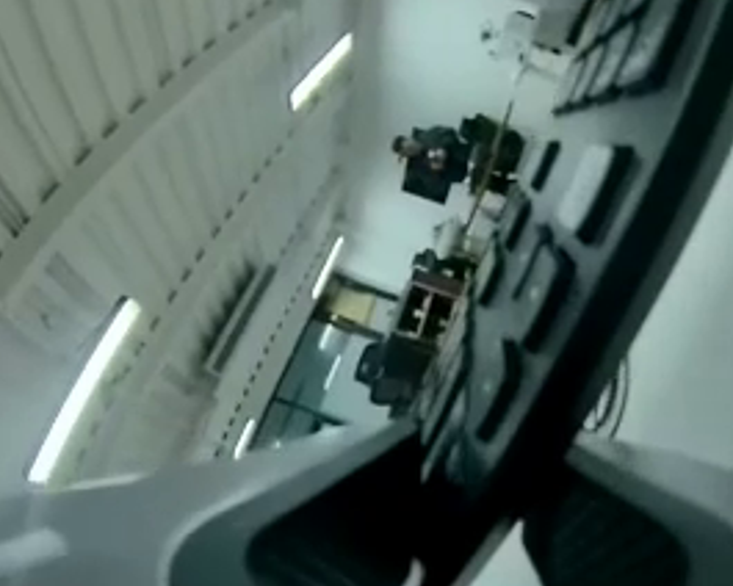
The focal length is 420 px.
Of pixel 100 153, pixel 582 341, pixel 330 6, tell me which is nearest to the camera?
pixel 582 341

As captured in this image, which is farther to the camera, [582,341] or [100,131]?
[100,131]

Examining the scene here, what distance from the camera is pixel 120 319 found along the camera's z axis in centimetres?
237.0

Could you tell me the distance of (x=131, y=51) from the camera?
209.2 cm

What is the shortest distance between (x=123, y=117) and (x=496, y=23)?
3125 millimetres

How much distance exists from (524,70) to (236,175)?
9.083 ft

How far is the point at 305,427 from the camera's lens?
16.654ft

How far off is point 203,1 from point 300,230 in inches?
128.34

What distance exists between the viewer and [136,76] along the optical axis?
7.321ft

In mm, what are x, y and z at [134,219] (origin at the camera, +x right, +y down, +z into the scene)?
(-1622, -461, 2823)

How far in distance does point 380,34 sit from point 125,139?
10.810 feet

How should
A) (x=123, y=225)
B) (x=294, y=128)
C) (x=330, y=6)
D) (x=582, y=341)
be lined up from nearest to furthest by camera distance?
(x=582, y=341) → (x=123, y=225) → (x=330, y=6) → (x=294, y=128)

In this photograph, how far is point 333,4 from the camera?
3908mm

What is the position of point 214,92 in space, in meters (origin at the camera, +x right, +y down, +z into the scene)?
(-1.220, -1.481, 3.003)

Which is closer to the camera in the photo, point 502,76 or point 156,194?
point 156,194

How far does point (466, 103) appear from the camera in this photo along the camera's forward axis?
452.4 cm

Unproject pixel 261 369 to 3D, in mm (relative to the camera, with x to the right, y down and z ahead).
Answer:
(-1255, 907, 5115)

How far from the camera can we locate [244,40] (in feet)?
9.072

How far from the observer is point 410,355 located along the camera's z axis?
2873 mm

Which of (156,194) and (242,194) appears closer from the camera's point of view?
(156,194)

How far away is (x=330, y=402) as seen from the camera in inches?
203.20

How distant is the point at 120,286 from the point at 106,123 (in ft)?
3.890

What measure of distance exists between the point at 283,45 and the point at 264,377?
3.626 m
